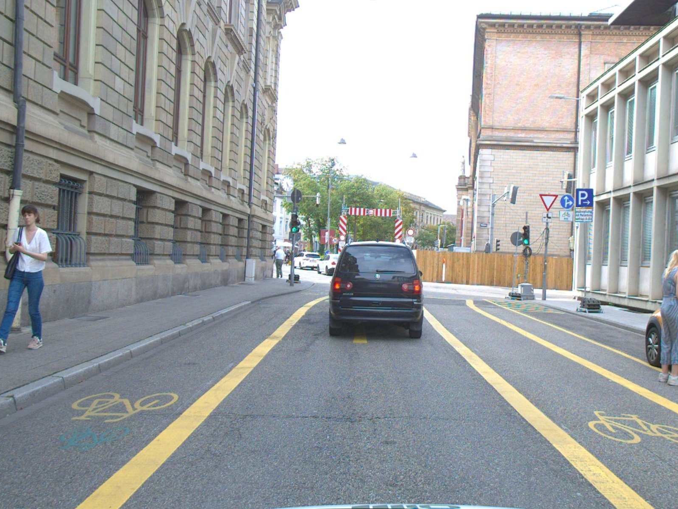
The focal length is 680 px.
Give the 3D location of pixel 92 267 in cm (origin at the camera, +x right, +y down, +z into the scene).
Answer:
(-487, 25, 1378)

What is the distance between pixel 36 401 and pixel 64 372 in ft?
3.44

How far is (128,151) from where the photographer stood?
15.9 metres

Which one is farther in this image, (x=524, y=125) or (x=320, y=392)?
(x=524, y=125)

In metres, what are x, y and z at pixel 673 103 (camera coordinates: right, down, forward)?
(10.57, -4.56, 21.19)

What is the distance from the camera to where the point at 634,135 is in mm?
24656

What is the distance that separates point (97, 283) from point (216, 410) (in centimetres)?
820

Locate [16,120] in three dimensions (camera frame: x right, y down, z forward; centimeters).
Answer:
(-475, -188, 1032)

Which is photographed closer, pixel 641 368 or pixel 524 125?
pixel 641 368

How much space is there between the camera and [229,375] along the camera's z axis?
338 inches

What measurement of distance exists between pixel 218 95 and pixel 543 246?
30.6 meters

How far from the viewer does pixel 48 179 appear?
11.8 meters

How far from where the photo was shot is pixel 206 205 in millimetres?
23362

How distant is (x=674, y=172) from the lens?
66.5ft

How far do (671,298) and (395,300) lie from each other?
4516mm

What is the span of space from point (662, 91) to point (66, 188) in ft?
58.6

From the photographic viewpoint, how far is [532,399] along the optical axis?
747 cm

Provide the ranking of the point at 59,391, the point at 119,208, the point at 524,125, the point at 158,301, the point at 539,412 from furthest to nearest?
the point at 524,125
the point at 158,301
the point at 119,208
the point at 59,391
the point at 539,412

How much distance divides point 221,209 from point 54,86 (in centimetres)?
1374

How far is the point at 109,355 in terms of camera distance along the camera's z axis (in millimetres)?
9296

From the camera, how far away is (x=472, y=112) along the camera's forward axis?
7709 cm

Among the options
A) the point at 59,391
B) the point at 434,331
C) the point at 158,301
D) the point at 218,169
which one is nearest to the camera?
the point at 59,391
